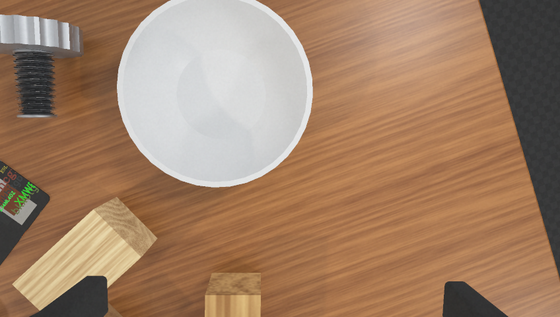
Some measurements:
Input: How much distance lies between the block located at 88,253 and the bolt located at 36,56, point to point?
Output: 10.7 cm.
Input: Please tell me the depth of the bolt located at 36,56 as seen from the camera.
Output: 20.9 cm.
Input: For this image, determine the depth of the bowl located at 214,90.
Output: 24.1 cm.
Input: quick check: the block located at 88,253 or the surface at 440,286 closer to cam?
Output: The block located at 88,253.
